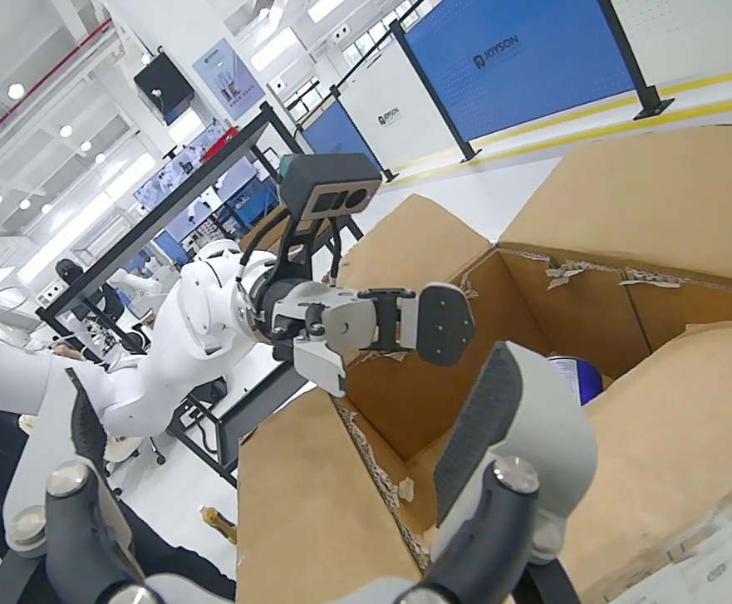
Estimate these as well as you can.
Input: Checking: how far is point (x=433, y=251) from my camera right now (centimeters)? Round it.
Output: ~48 centimeters
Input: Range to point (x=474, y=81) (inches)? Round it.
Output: ~113 inches
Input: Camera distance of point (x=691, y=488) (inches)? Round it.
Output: ~7 inches
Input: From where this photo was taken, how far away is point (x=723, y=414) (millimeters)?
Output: ~212 millimeters
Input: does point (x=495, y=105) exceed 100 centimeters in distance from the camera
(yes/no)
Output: yes
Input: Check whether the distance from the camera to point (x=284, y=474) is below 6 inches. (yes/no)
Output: no
